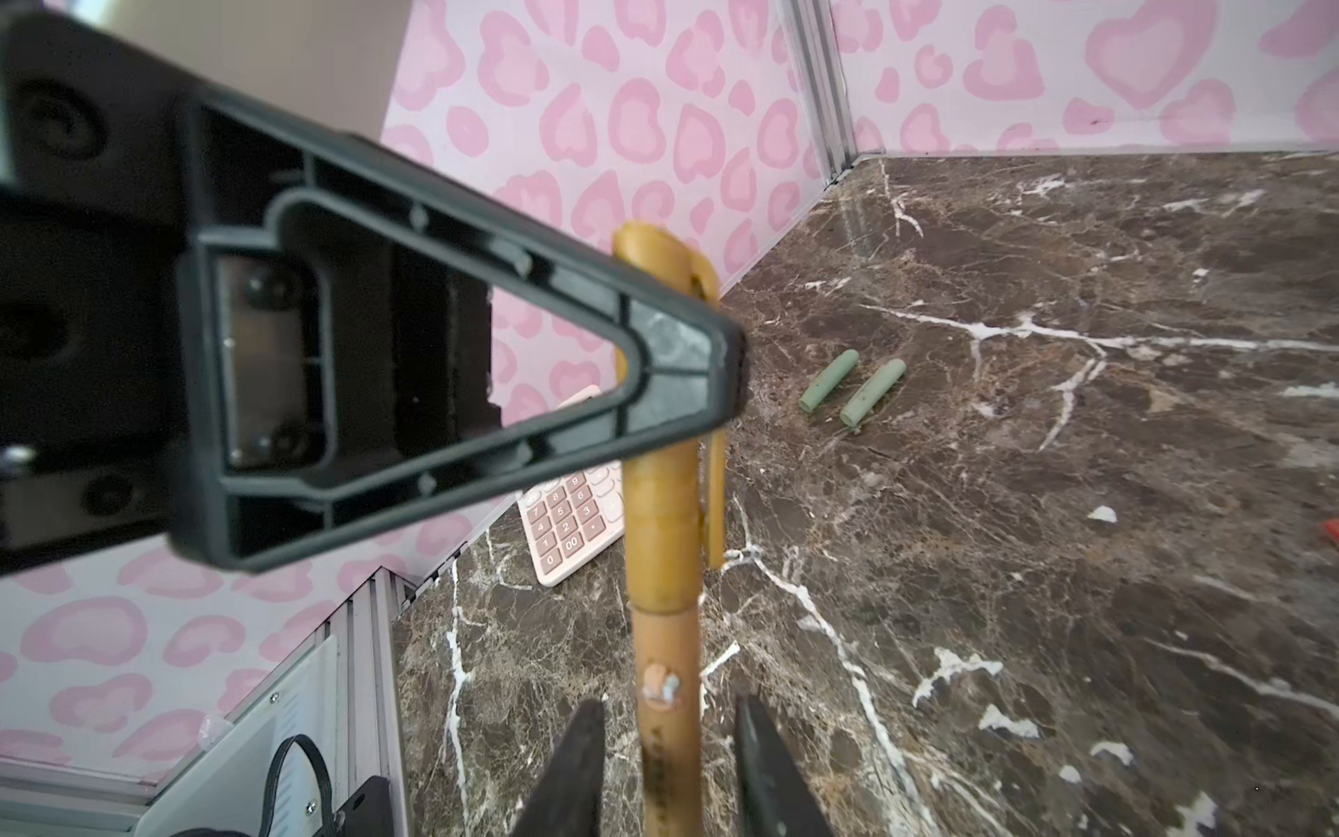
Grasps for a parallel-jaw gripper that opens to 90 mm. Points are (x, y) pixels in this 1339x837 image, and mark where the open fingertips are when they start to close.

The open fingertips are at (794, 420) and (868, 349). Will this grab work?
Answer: Yes

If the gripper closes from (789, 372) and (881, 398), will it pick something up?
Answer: No

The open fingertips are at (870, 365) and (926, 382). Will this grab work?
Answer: Yes

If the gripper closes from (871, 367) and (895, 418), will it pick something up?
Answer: Yes

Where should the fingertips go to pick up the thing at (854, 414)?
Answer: [[854, 387], [897, 407]]

